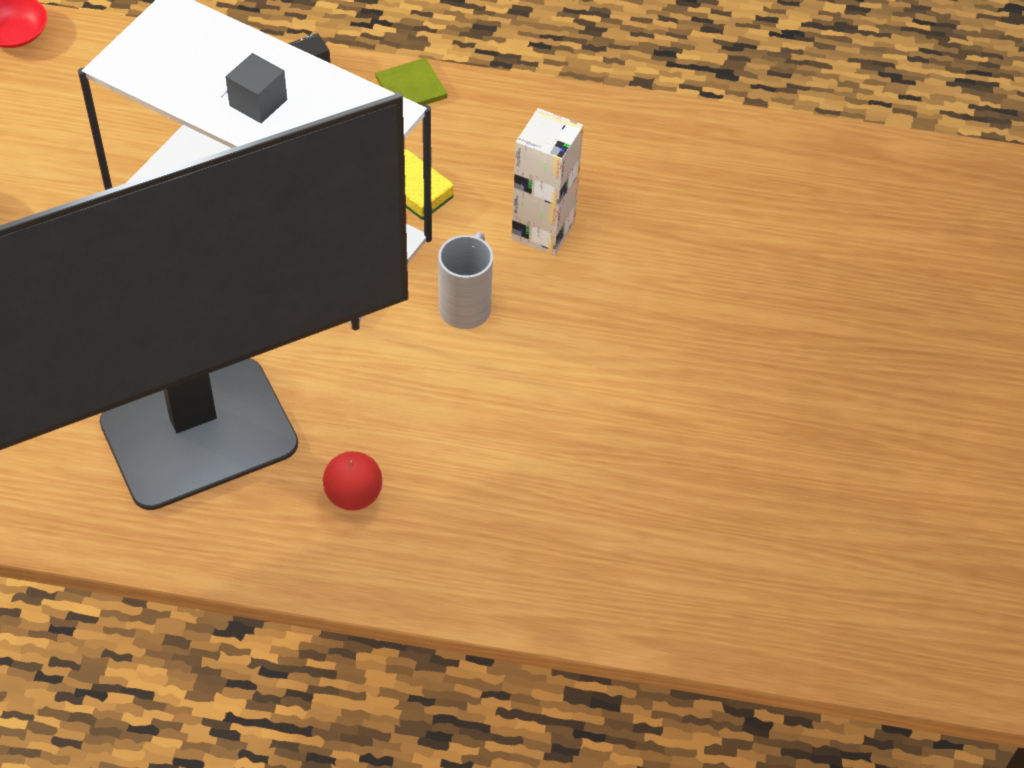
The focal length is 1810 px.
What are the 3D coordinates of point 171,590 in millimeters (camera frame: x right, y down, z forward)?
(-411, 249, 2189)

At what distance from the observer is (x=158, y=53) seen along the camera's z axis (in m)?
2.35

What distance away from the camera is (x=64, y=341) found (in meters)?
2.06

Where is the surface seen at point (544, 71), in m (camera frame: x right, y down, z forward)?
(0.065, -0.627, 3.639)

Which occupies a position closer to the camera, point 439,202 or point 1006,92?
point 439,202

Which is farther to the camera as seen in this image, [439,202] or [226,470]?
[439,202]

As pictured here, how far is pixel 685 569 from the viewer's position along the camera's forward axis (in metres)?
2.23

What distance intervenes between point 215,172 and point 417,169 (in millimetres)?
631

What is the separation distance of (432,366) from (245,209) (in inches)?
17.66

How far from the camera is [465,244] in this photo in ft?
7.86

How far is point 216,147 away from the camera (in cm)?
259.5

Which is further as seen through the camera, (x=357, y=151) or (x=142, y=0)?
(x=142, y=0)

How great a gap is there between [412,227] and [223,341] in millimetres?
423

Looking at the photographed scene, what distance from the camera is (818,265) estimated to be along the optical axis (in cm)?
251.6

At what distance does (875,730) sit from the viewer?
282.6cm

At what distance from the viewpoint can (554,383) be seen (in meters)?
2.38

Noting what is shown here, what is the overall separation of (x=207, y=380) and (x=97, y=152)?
40.7 centimetres
